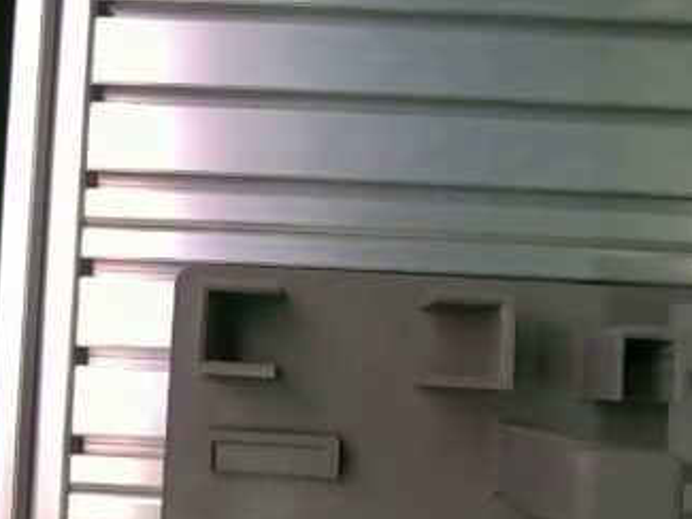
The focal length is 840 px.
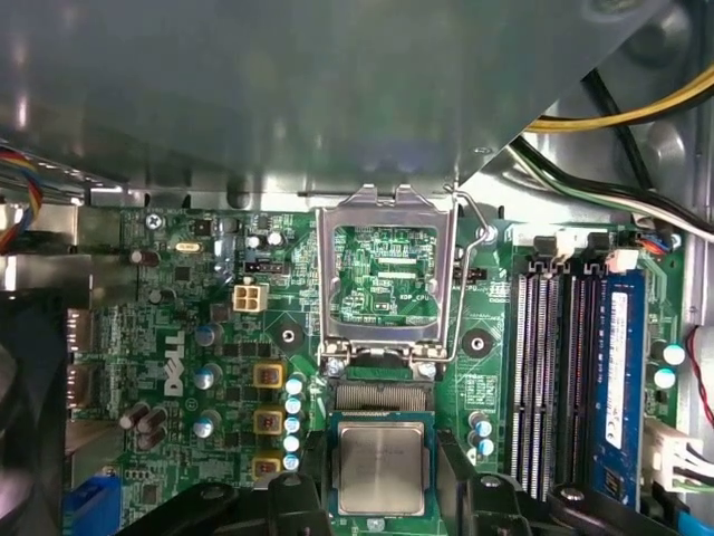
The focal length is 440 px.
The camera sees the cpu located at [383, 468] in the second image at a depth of 152 millimeters.
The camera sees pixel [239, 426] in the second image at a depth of 179 millimeters.
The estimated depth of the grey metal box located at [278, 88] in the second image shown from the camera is 74 millimeters.
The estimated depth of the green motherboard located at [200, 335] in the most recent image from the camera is 170 millimeters.
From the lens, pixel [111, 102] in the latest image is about 83 millimeters away.
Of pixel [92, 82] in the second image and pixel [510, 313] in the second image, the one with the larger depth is pixel [510, 313] in the second image.
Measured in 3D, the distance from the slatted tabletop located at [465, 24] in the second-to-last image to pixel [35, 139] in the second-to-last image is 202 millimeters.
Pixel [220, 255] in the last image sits 178 millimeters from the camera.
